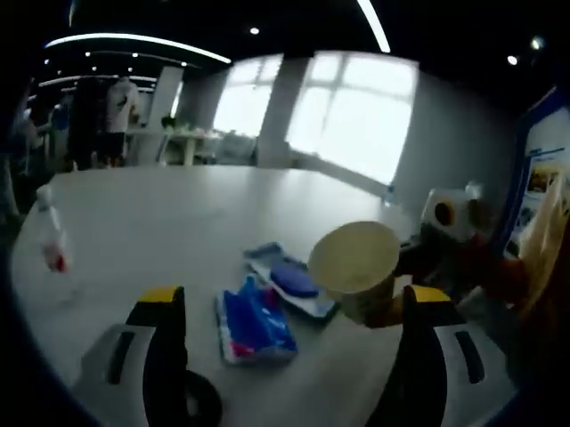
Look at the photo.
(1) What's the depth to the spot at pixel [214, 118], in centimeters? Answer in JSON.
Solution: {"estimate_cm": 390.9}
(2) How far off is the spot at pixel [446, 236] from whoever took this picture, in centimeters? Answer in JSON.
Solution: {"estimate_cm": 15.3}
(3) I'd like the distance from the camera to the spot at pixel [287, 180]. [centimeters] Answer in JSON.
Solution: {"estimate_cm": 127.6}
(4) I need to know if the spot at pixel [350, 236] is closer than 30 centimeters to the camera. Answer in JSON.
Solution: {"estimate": true}
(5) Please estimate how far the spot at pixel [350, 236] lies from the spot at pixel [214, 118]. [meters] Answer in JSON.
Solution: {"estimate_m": 4.766}
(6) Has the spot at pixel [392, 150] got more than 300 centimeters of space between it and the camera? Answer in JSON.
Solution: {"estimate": false}
